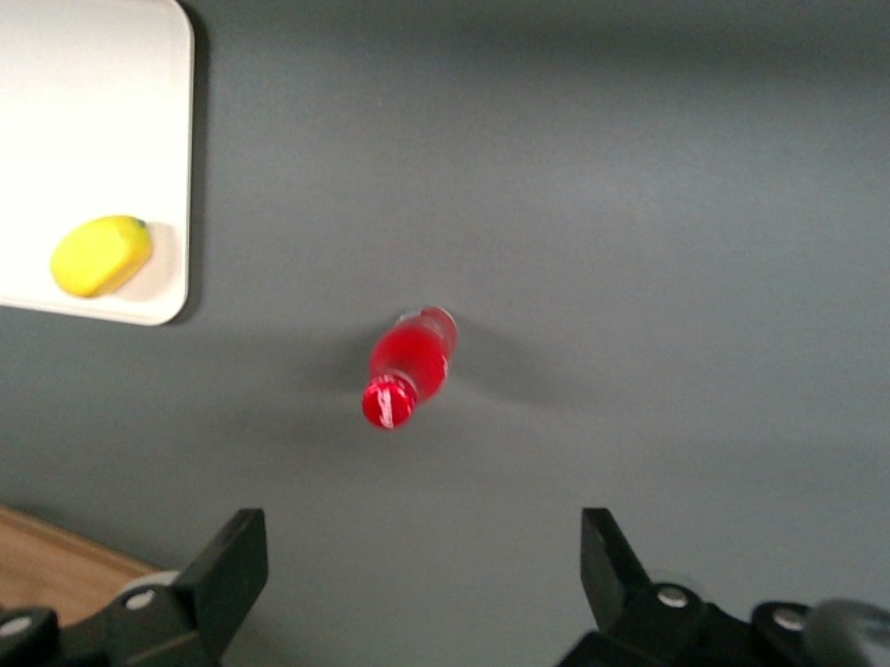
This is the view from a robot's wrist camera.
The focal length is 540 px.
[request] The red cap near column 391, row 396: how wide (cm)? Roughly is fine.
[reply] 3 cm
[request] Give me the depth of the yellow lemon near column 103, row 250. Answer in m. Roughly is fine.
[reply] 0.41 m
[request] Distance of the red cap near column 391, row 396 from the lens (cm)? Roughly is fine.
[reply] 28 cm
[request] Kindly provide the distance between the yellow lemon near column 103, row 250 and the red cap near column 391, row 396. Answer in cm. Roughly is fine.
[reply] 28 cm
